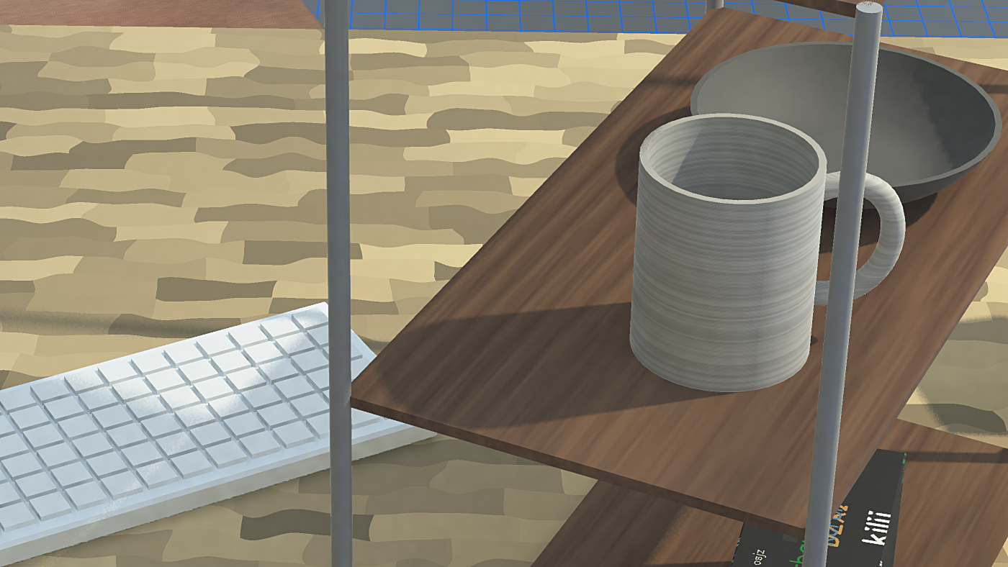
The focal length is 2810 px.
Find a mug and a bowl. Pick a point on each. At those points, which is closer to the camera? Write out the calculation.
Mug: pixel (737, 256), depth: about 108.4 cm
Bowl: pixel (909, 113), depth: about 129.8 cm
Compare the depths: 108.4 < 129.8
Closer to the camera: mug
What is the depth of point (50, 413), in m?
1.454
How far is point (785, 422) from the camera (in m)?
1.100
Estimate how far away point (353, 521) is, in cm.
140.8
